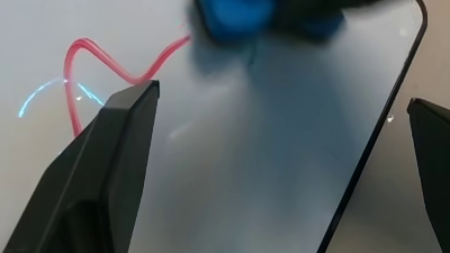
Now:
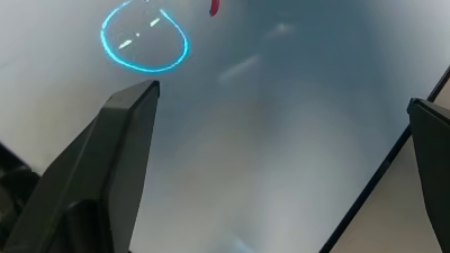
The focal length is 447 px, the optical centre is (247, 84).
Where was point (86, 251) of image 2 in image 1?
on the gripper
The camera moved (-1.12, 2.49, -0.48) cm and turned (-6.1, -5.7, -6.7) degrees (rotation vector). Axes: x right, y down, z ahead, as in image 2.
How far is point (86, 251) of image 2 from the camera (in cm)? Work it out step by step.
Same point in image 1: it moves with the camera, so can't triangulate
Depth ≈ 8.1 cm
